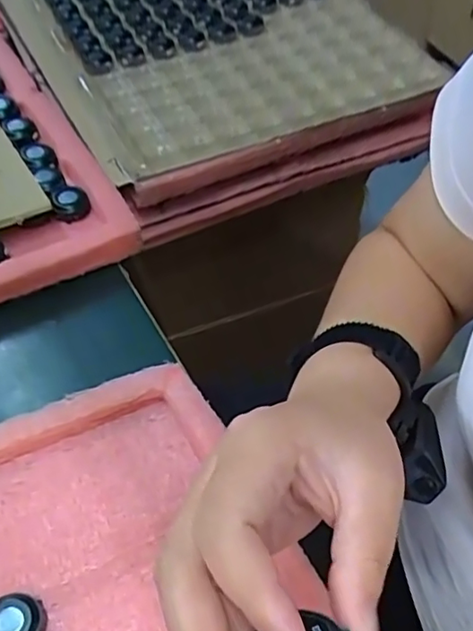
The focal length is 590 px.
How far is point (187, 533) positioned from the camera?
17.6cm

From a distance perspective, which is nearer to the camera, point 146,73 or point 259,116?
point 259,116

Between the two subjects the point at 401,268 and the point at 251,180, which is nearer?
the point at 401,268

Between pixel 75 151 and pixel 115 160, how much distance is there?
40 mm

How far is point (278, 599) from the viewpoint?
0.156m

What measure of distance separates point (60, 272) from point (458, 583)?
0.346 metres

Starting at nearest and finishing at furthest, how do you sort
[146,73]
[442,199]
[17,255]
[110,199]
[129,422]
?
1. [442,199]
2. [129,422]
3. [17,255]
4. [110,199]
5. [146,73]

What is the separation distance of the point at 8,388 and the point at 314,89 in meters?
0.436

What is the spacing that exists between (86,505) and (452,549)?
0.227 metres

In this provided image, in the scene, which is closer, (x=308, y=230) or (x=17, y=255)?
(x=17, y=255)

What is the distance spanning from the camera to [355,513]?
187mm

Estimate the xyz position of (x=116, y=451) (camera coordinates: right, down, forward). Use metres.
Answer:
(-0.073, 0.083, 0.353)

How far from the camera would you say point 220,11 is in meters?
0.765

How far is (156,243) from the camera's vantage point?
61.6 centimetres

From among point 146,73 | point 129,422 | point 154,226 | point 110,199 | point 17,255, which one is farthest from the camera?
point 146,73

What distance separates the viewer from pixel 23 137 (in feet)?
1.736

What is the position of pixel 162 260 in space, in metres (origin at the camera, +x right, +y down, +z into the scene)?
(-0.076, -0.055, 0.641)

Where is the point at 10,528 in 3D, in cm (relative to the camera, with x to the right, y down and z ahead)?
(-12.5, 11.8, 32.2)

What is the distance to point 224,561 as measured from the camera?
16.3 centimetres

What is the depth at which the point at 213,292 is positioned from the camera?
71.9 centimetres

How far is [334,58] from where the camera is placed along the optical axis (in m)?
0.684

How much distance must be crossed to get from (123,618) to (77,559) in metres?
0.042

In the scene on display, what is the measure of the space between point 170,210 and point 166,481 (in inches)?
12.81
